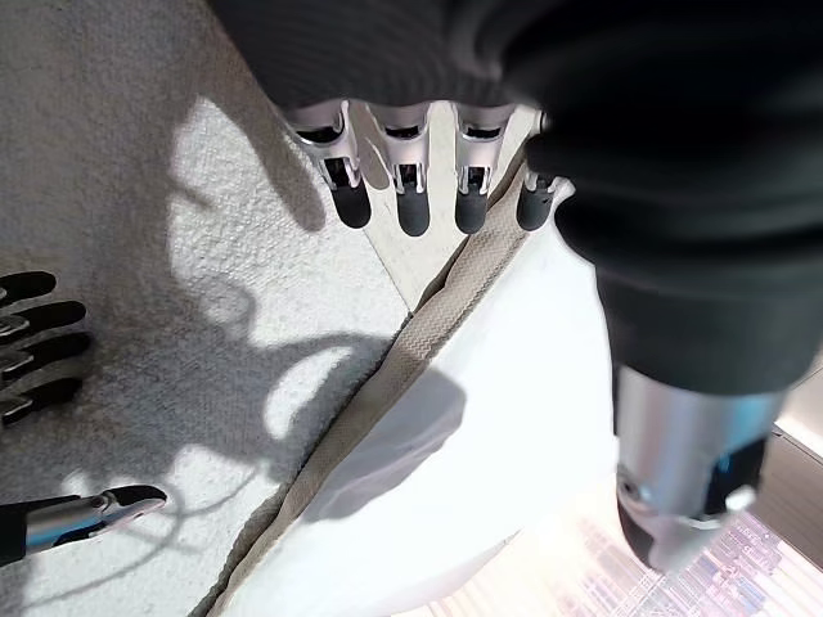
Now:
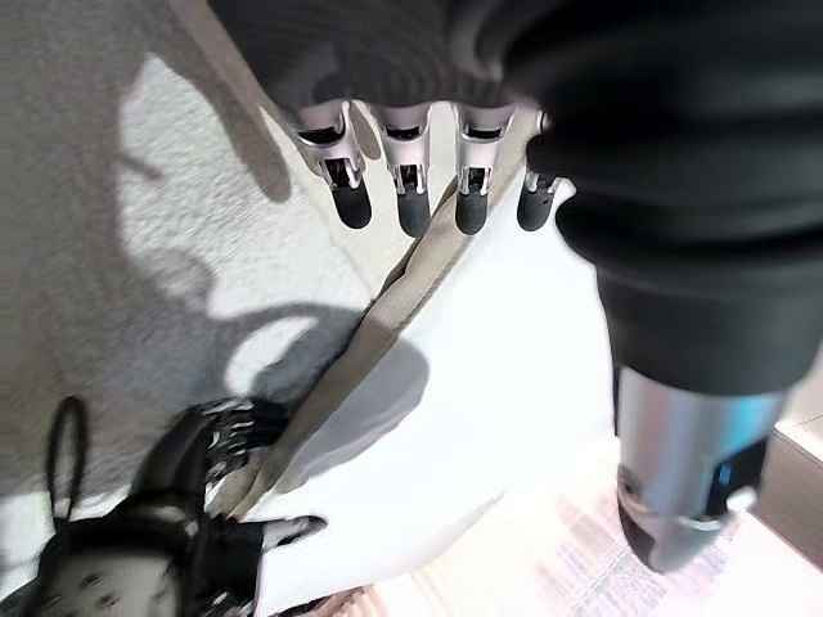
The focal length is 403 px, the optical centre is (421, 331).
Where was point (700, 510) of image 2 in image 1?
on the gripper
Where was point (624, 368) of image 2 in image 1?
on the gripper
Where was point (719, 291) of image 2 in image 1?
on the gripper
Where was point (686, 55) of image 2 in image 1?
on the gripper
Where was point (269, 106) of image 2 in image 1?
hidden
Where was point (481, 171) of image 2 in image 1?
on the gripper
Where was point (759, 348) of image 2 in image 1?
on the gripper
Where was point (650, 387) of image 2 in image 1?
on the gripper
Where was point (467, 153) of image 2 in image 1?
on the gripper
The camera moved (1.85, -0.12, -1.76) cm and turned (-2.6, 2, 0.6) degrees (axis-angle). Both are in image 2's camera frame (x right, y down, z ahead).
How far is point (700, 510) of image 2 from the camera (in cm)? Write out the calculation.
In image 1: it moves with the camera, so can't triangulate
Estimated depth ~ 7.7 cm
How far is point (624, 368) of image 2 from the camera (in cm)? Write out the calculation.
In image 1: it moves with the camera, so can't triangulate
Estimated depth ~ 7.5 cm
